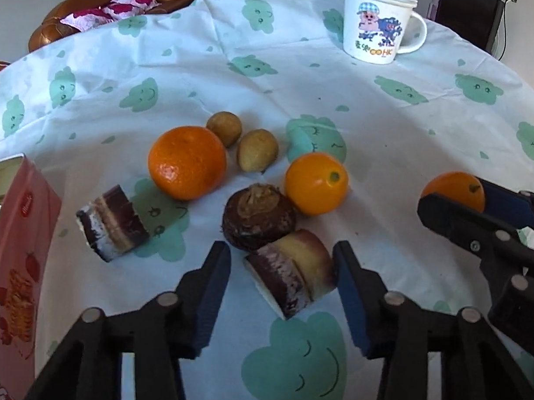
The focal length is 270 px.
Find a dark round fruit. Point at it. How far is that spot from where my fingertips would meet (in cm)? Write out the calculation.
Where the fingertips would meet: at (280, 250), depth: about 13.1 cm
Dark round fruit: at (258, 216), depth: about 12.6 cm
Forward = object depth - fingertip depth = 12.6 - 13.1 = -0.5 cm
Right of the fingertips: about -1.0 cm
Down from the fingertips: about -1.8 cm
Straight-line distance = sqrt(forward^2 + right^2 + down^2) = sqrt((-0.5)^2 + (-1.0)^2 + (-1.8)^2) = 2.1 cm
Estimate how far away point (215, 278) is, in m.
0.09
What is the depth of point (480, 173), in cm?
18.2
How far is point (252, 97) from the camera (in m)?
0.22
